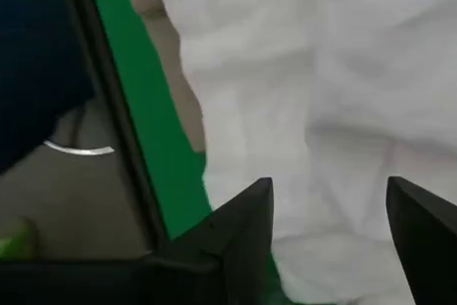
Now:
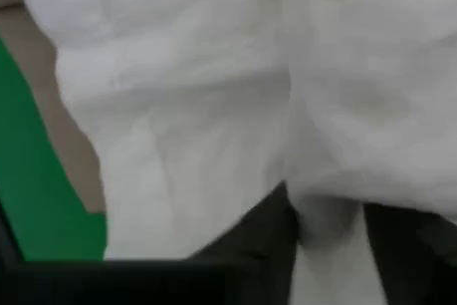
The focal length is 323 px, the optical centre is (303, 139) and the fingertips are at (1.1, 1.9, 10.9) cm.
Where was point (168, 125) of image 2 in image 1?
[245, 90]
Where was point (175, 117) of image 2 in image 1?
[248, 84]
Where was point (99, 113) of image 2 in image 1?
[204, 79]
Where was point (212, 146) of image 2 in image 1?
[273, 105]
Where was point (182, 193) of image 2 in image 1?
[253, 137]
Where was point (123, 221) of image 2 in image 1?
[216, 155]
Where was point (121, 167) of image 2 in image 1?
[216, 117]
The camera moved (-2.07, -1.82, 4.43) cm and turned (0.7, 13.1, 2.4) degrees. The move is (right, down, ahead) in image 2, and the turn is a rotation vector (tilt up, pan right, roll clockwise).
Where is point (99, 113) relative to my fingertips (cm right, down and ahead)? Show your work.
In image 1: (204, 79)
Lens distortion: small
Without the rotation = (204, 79) rotated by (-0.7, -13.1, -2.4) degrees = (113, 83)
Shift in y = 83 - 113 = -30 px
Pixels from centre = 83 - 139 = -56 px
Depth = (focal length * move down - pixels from centre * move ahead) / shift = (323 * (-1.82) - (-56) * 4.43) / (-30) = (-587.86 - (-248.08)) / (-30) = -339.78 / (-30) = 11.3 cm
Right of the camera = (x - centre x) * depth / focal length = (99 - 303) * 11.3 / 323 = -7.1 cm
Down from the camera = (y - centre y) * depth / focal length = (113 - 139) * 11.3 / 323 = -0.9 cm
From the fingertips = (right, down, depth) - fingertips = (-7.1, -0.9, 11.3) - (1.1, 1.9, 10.9) = (-8.2, -2.8, 0.4) cm
Would closing now pinch that exact spot? no
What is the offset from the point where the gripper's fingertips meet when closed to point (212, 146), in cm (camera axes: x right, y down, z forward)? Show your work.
In image 1: (273, 105)
Lens distortion: small
Without the rotation = (273, 105) rotated by (-0.7, -13.1, -2.4) degrees = (194, 110)
Shift in y = 110 - 146 = -36 px
Pixels from centre = 110 - 139 = -29 px
Depth = (focal length * move down - pixels from centre * move ahead) / shift = (323 * (-1.82) - (-29) * 4.43) / (-36) = (-587.86 - (-128.47)) / (-36) = -459.39 / (-36) = 12.8 cm
Right of the camera = (x - centre x) * depth / focal length = (212 - 303) * 12.8 / 323 = -3.6 cm
Down from the camera = (y - centre y) * depth / focal length = (146 - 139) * 12.8 / 323 = 0.3 cm
From the fingertips = (right, down, depth) - fingertips = (-3.6, 0.3, 12.8) - (1.1, 1.9, 10.9) = (-4.7, -1.6, 1.9) cm
Would closing now pinch that exact spot? no
